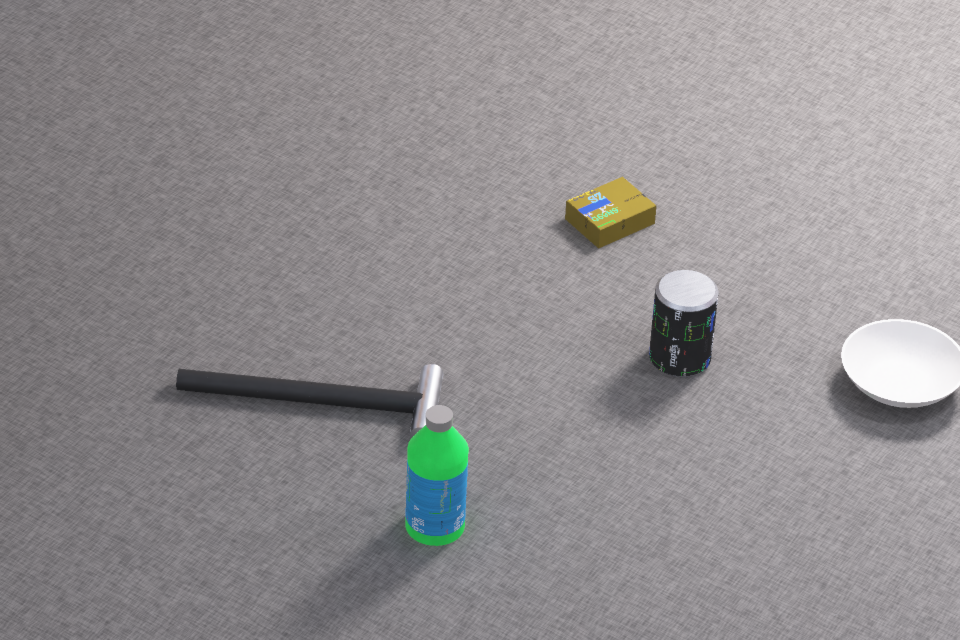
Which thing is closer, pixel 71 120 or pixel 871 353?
pixel 871 353

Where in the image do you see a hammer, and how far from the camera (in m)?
(322, 391), 3.790 m

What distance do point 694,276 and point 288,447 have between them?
1.699 ft

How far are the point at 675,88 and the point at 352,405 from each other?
761 millimetres

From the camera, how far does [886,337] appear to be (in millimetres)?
3903

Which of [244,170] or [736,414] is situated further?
[244,170]

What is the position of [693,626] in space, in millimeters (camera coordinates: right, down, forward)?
(232, 333, 3559)

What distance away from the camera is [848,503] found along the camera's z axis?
3.714 meters

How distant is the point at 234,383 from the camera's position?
3.795 meters

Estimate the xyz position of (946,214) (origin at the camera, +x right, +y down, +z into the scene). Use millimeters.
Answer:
(587, -133, 4117)

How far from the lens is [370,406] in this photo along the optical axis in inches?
149.22

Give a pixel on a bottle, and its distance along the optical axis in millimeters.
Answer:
(436, 480), 3573 millimeters

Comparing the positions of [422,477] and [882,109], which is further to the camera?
[882,109]

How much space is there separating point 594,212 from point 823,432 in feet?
1.448

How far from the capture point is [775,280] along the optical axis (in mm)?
4007

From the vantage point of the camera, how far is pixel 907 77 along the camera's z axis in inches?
170.61

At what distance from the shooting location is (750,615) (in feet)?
11.730

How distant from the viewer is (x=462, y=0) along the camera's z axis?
4.429 metres

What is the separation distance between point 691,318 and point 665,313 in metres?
0.031
